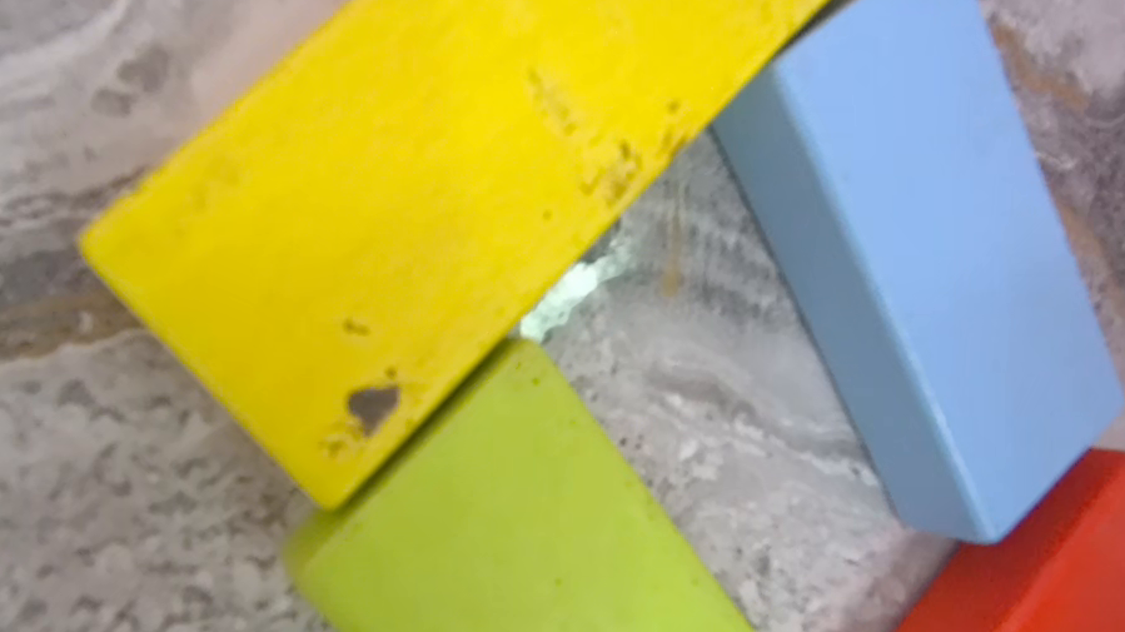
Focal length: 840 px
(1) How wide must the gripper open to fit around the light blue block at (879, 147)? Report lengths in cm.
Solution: 3.1cm
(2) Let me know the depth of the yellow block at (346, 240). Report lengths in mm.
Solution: 71mm
